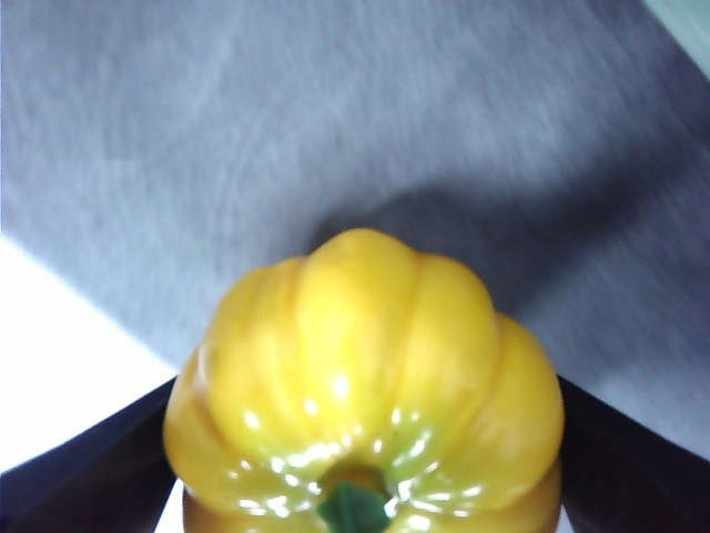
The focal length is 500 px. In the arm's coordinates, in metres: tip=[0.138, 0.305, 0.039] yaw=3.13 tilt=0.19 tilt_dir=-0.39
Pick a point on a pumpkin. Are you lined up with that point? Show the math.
Pumpkin: pixel (366, 376)
Spot straight below the gripper: (367, 385)
Error right in the image ≈ 0.006 m
Error up in the image ≈ 0.024 m
Image right, in the arm's axes = (cos(yaw), sin(yaw)) = (cos(3.13), sin(3.13)) = (-1.000, 0.012)
Image up, in the arm's axes = (-sin(yaw), cos(yaw)) = (-0.012, -1.000)
Move = error right · image right + error up · image up = 0.006 · (-1.000, 0.012) + 0.024 · (-0.012, -1.000) = (-0.006, -0.024) m
Goal = tip + move = (0.138, 0.305) + (-0.006, -0.024) = (0.132, 0.281) m
Distance to move = √((-0.006)² + (-0.024)²) = 0.025 m
Lined up (within 0.02 m)? 0.025 ≥ 0.02, so no
